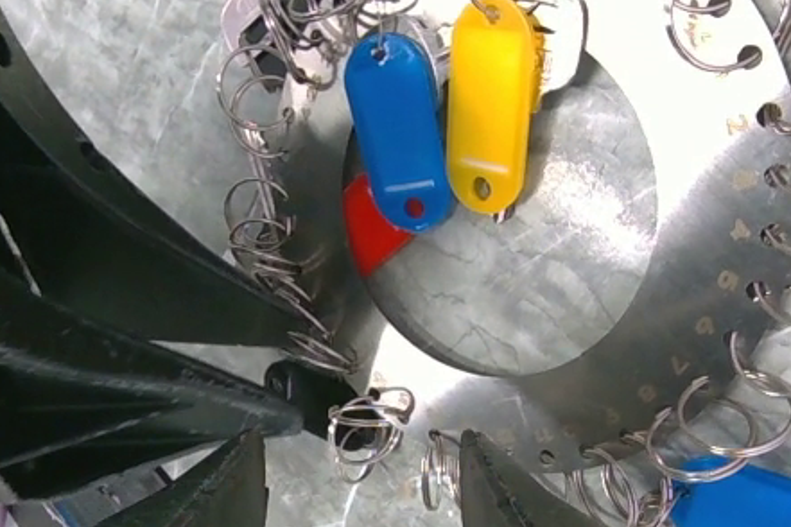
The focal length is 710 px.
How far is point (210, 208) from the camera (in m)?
0.24
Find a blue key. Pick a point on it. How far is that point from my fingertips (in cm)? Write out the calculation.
Where the fingertips would meet: at (359, 446), depth ≈ 14.9 cm
Blue key: at (390, 79), depth ≈ 17.1 cm
Forward = object depth - fingertip depth = 17.1 - 14.9 = 2.2 cm
Right of the fingertips ≈ 0.7 cm
Down from the fingertips ≈ -8.7 cm
Total distance = √(forward² + right² + down²) = √(2.2² + 0.7² + (-8.7)²) = 9.0 cm
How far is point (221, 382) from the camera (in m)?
0.18
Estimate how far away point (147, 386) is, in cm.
16.8
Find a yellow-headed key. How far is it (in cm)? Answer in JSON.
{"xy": [497, 43], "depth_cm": 15.3}
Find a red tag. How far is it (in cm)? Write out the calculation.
Pixel: (373, 237)
Opposite edges: (345, 202), (388, 258)
Span in pixels = √((388 - 345)² + (258 - 202)²) = 71 px
Actual span ≈ 2.0 cm
Distance from the camera = focal length · actual span / span in pixels = 710 · 2.0 / 71 = 20.0 cm
